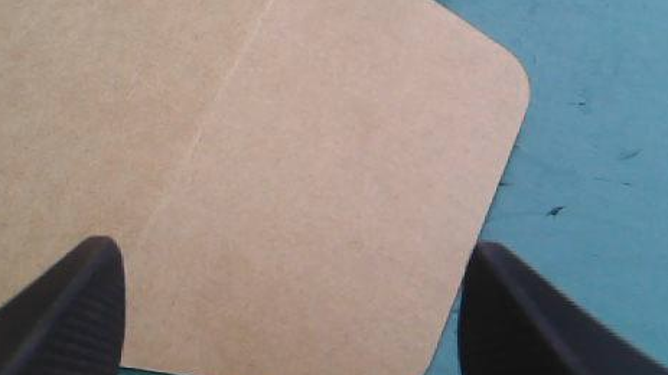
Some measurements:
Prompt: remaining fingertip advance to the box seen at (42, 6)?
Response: 18.4cm

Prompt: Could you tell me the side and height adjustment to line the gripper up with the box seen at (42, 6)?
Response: left by 10.1cm; up by 0.6cm

